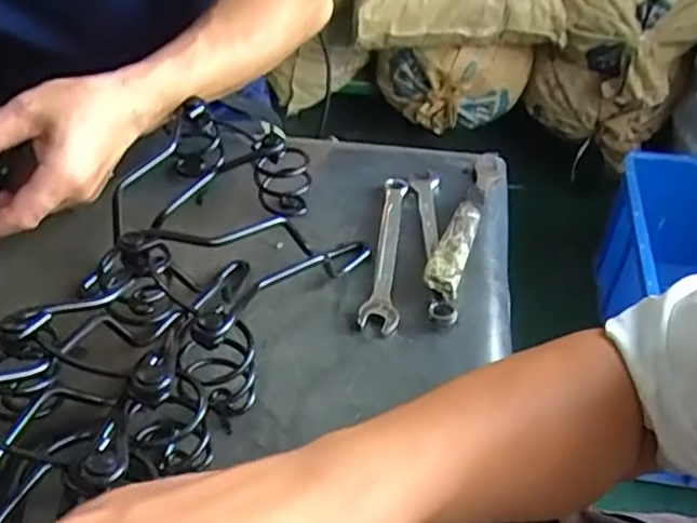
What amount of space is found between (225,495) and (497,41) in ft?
4.898

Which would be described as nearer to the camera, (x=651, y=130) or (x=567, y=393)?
(x=567, y=393)

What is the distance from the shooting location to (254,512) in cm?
22.1

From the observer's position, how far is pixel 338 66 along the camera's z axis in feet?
5.532

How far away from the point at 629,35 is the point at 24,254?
4.052ft

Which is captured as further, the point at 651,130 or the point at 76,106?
the point at 651,130

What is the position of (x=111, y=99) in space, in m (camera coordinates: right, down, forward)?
(-0.166, -0.114, 0.490)

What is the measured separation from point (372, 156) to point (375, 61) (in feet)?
3.643

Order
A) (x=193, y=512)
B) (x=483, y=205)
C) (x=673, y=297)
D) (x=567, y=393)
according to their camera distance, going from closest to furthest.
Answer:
(x=193, y=512), (x=567, y=393), (x=673, y=297), (x=483, y=205)

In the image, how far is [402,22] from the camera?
142.8 cm

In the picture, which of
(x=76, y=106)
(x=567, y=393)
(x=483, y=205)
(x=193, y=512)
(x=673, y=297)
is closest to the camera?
(x=193, y=512)

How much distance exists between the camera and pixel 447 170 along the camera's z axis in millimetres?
587

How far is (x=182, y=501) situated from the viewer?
0.227m

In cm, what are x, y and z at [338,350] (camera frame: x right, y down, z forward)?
(-0.6, 5.9, 44.9)

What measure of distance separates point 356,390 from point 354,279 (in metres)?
0.097

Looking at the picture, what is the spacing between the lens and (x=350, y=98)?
1787 millimetres

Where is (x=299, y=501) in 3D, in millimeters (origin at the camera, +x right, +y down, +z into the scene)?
(-16, 80, 227)

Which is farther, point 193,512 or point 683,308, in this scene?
point 683,308

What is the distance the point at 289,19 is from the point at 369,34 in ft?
2.980

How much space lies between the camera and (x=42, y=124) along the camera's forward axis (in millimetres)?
472

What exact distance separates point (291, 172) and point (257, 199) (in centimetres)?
3.6

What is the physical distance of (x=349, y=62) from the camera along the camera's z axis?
65.95 inches

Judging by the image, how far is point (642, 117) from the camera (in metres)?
1.493
